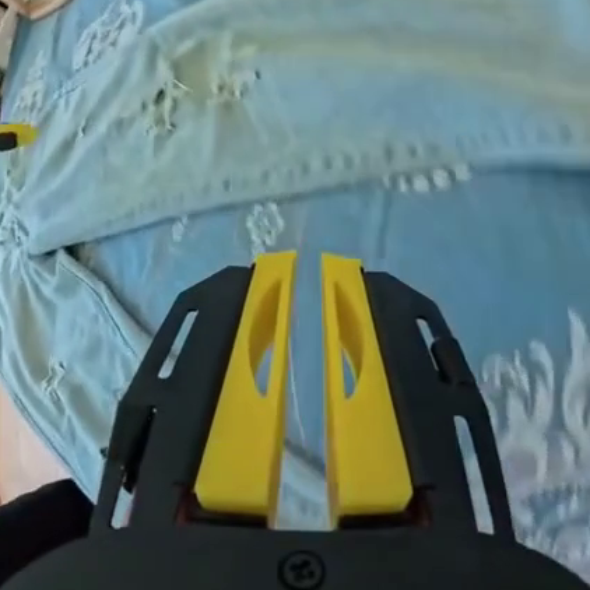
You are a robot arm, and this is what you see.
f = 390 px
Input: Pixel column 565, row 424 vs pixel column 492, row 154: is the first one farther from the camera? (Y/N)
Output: N
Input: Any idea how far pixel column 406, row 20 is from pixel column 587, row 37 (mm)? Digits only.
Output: 174
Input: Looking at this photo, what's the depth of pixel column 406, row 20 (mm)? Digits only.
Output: 319
